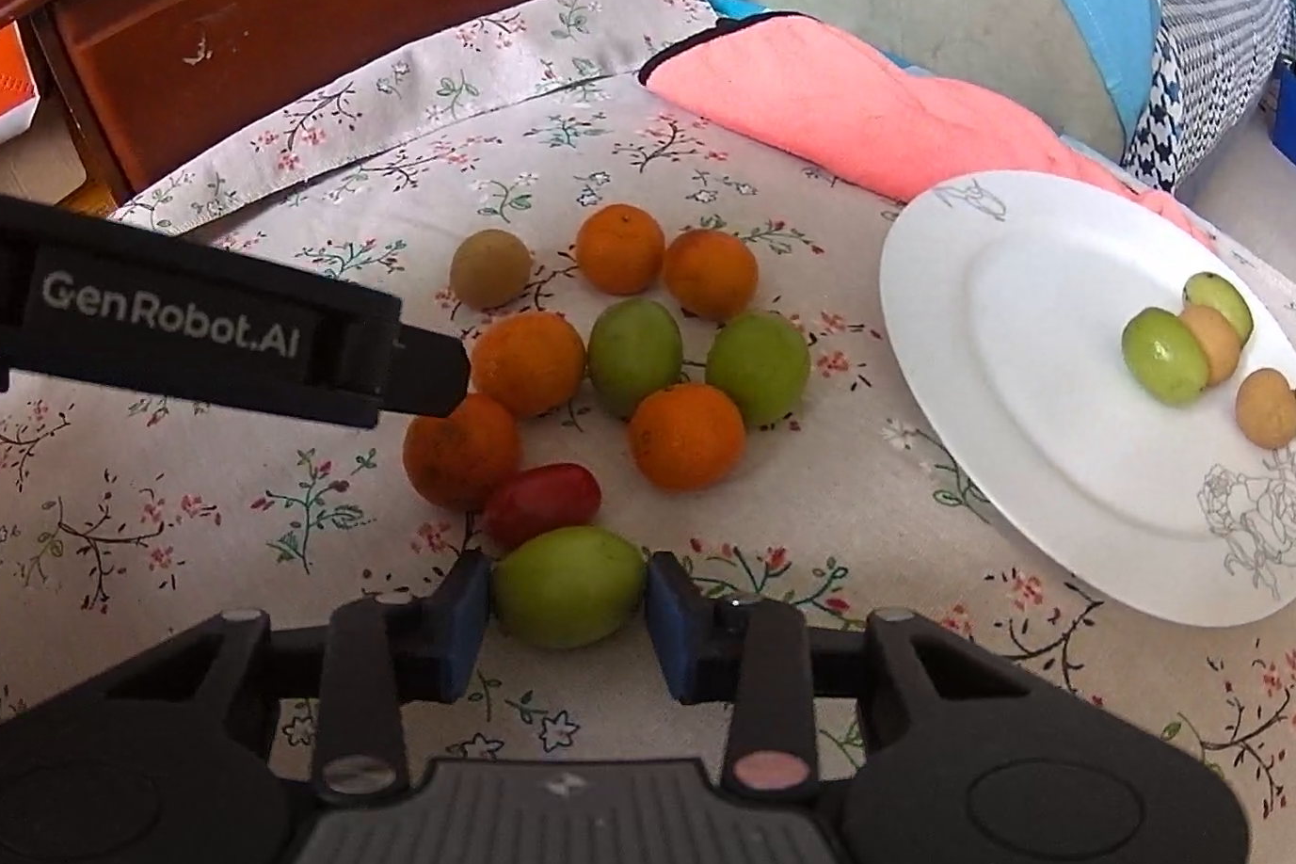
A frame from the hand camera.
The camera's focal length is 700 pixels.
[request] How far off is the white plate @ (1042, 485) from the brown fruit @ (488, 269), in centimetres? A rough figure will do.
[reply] approx. 19 cm
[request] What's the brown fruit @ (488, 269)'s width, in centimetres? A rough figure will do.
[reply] approx. 3 cm
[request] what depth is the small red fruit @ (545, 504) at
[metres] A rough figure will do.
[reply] approx. 0.17 m
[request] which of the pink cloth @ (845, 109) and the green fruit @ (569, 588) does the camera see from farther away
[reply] the pink cloth
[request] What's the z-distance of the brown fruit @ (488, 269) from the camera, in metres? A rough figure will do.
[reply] approx. 0.23 m
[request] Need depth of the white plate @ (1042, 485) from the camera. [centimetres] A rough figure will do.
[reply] approx. 16 cm
